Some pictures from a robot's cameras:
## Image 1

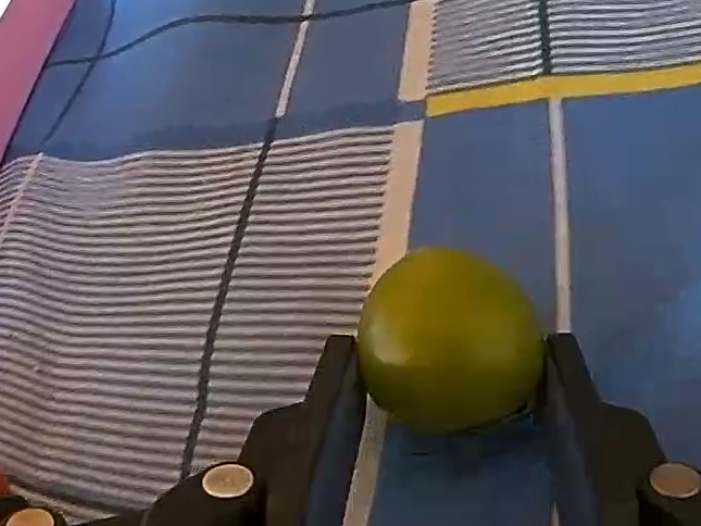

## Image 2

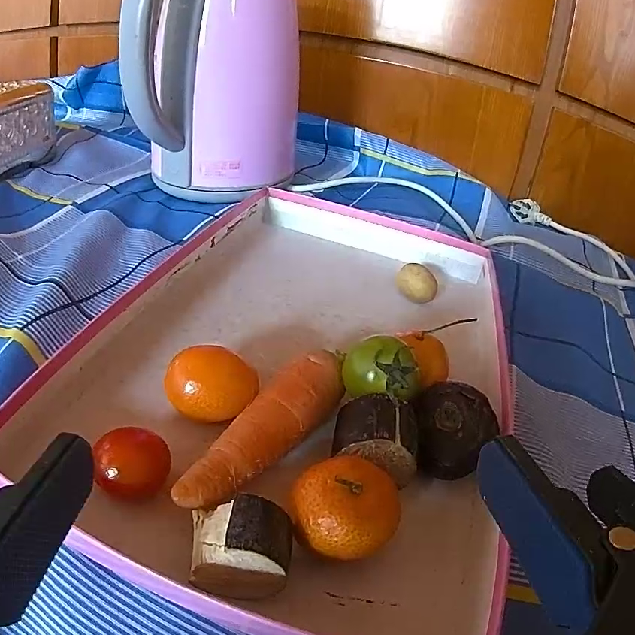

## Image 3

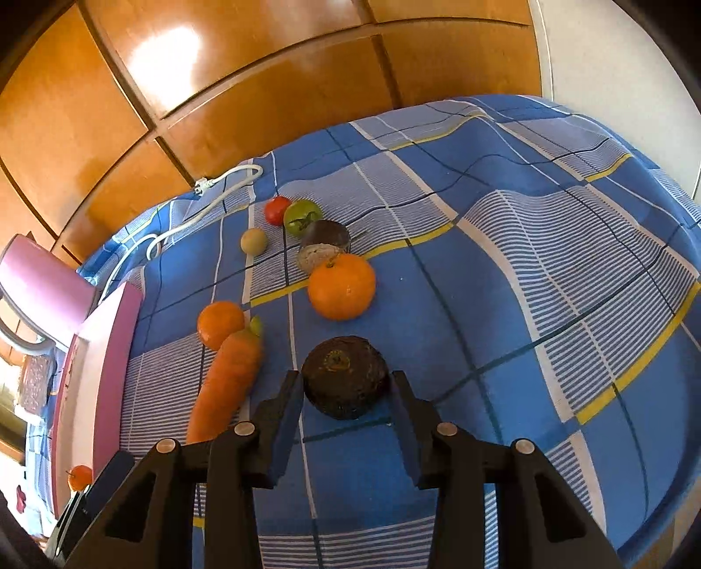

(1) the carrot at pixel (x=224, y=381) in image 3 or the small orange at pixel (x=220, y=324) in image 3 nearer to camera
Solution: The carrot
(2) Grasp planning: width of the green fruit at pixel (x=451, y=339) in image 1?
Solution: 3.2 cm
